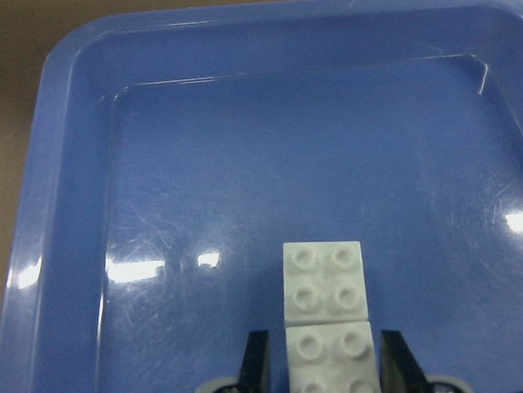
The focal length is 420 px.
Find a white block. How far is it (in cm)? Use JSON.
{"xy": [331, 357], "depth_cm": 15.6}
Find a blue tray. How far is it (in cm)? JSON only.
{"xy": [407, 125], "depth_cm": 23.0}
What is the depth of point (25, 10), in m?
0.272
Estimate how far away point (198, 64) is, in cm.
23.7
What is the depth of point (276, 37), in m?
0.233
